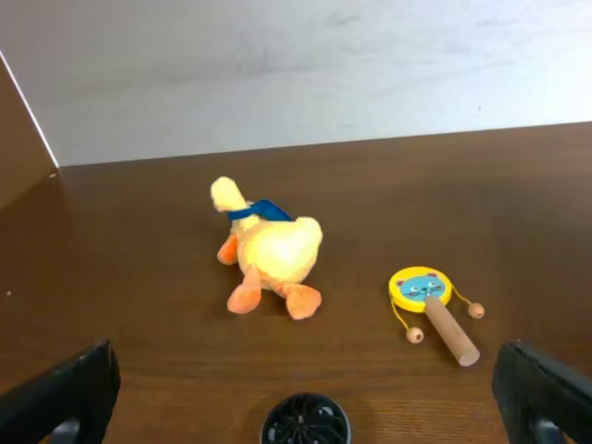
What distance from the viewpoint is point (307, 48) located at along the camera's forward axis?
1.827 ft

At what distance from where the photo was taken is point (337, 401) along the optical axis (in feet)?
0.870

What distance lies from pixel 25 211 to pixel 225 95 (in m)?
0.338

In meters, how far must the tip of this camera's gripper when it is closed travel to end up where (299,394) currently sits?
0.198

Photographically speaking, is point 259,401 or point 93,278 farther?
point 93,278

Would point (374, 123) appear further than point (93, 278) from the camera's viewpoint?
Yes

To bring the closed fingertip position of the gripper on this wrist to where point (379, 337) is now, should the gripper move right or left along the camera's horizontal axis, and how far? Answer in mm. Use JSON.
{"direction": "right", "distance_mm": 62}

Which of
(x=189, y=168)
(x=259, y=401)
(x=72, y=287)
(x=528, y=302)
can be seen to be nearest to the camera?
(x=259, y=401)

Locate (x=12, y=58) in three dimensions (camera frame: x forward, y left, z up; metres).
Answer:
(0.632, 0.440, 0.254)

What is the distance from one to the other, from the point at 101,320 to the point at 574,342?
38.5 centimetres

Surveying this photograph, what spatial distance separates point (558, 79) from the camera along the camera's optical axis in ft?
1.733

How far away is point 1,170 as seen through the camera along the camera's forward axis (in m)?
0.618

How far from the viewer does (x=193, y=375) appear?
0.302 metres

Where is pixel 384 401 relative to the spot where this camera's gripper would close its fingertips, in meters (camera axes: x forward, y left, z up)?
(0.165, -0.056, -0.084)

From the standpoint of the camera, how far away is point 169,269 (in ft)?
1.375

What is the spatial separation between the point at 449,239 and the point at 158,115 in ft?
1.605

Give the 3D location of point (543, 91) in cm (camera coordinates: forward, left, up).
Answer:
(54.0, -34.3, 18.0)

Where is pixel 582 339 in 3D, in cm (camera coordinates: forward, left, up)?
(27.2, -20.1, -8.3)

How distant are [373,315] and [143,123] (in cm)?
51.4

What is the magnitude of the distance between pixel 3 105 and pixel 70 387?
0.717 metres

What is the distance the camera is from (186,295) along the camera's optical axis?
38.1 cm

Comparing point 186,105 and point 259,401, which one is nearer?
point 259,401

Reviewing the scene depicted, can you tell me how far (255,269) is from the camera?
1.091 ft

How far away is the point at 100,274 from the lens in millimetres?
430

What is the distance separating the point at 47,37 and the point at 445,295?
2.169 ft

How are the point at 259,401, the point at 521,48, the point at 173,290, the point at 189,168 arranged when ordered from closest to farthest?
the point at 259,401
the point at 173,290
the point at 521,48
the point at 189,168

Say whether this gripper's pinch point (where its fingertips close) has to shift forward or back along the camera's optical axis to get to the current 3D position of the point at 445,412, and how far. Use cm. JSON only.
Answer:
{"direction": "forward", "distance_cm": 15.1}
